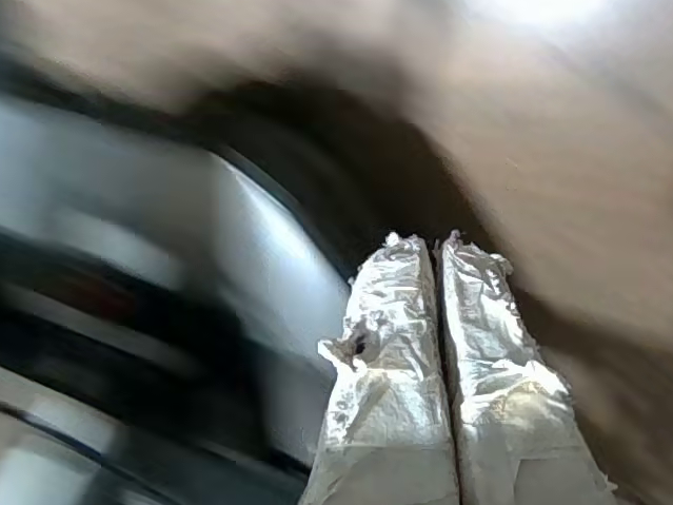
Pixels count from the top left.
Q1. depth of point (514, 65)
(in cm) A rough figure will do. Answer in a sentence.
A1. It's about 55 cm away.

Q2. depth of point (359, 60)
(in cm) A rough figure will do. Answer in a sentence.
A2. It's about 61 cm away.

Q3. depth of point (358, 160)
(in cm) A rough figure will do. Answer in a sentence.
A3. It's about 64 cm away.

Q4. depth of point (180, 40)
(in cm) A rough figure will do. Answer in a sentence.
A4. It's about 68 cm away.

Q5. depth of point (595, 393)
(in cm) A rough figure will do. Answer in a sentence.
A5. It's about 63 cm away.

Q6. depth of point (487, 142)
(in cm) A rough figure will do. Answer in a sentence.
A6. It's about 58 cm away.

